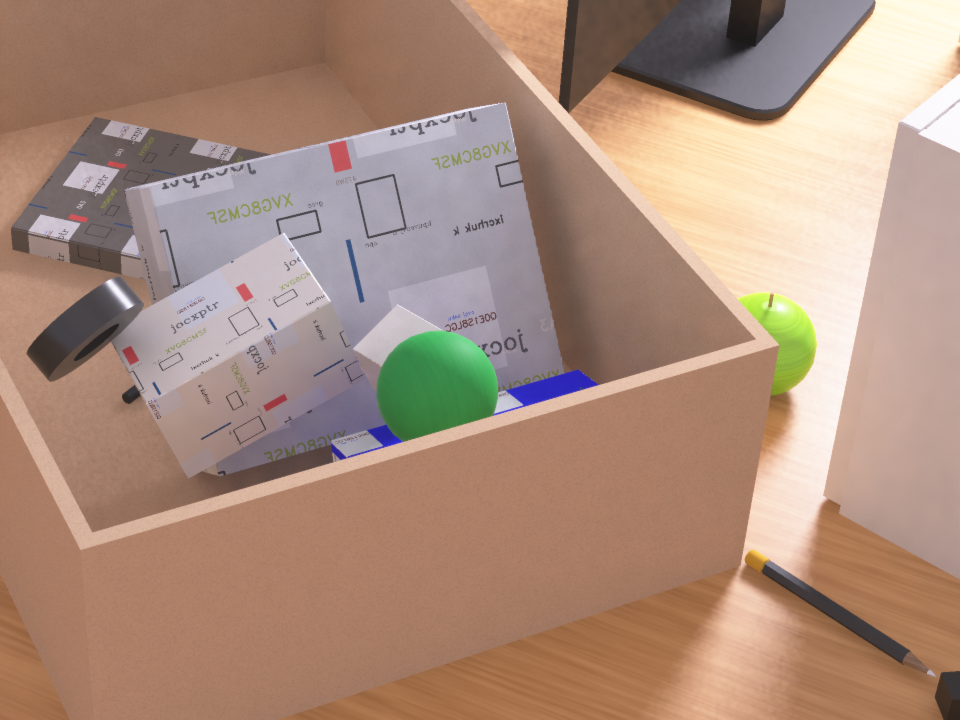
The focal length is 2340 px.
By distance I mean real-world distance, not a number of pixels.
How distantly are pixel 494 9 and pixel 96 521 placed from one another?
65.0cm

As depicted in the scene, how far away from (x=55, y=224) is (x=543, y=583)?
1.536 feet

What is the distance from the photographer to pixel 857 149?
5.686 feet

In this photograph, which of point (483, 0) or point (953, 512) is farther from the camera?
point (483, 0)

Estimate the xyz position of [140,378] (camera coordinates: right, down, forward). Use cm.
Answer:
(-18.8, 1.0, 129.3)

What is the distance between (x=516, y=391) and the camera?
1.355m

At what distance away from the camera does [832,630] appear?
53.20 inches

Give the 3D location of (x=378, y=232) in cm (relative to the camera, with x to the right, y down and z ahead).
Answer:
(-6.1, -7.7, 140.4)

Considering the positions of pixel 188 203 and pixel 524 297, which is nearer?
pixel 188 203

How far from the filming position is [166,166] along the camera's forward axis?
5.355 ft

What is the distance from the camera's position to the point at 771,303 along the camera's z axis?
1477mm

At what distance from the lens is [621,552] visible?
52.24 inches

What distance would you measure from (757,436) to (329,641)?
269 millimetres

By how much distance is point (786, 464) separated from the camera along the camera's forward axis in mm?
1460

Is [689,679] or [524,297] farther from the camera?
[524,297]

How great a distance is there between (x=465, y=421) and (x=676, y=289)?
0.564 feet

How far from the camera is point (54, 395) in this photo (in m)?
1.468

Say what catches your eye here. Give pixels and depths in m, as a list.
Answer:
- ball (435, 385): 1.248 m
